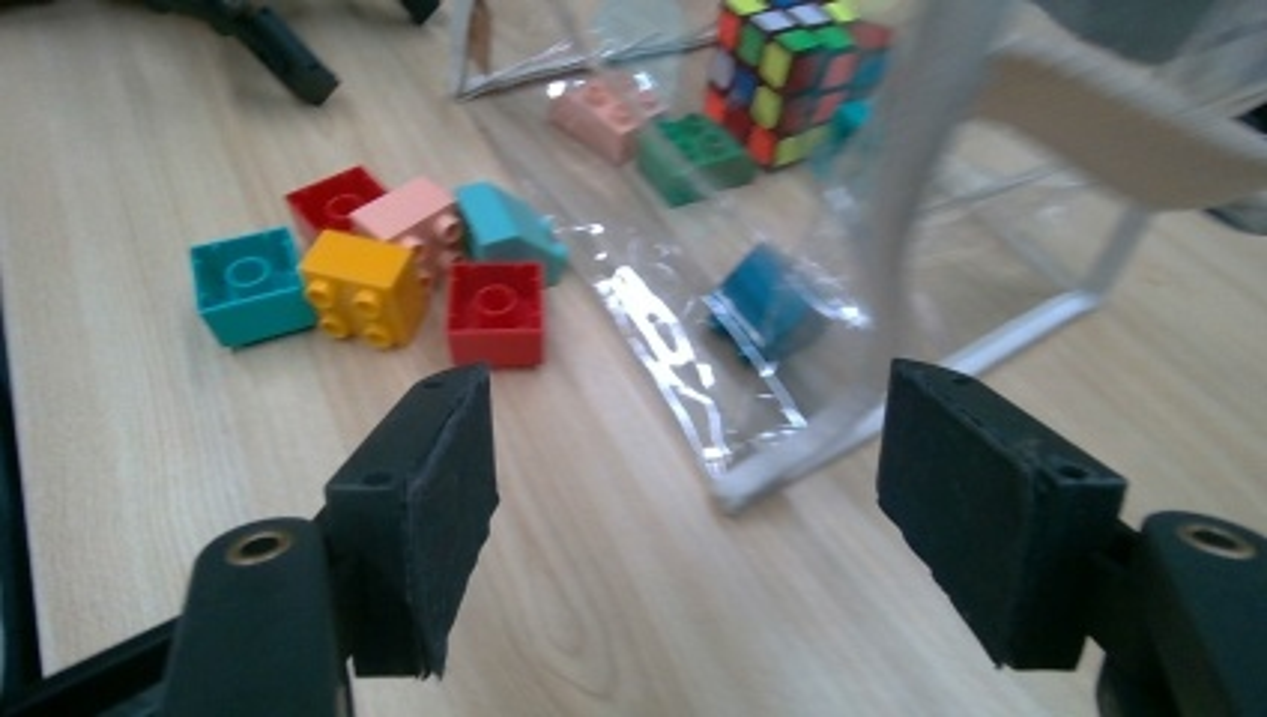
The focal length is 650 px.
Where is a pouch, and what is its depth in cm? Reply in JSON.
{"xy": [900, 225], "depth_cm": 11.3}
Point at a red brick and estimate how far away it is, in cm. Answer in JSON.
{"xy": [497, 315], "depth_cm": 21.5}
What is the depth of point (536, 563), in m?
0.19
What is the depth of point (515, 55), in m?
0.35
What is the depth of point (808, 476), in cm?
21.6
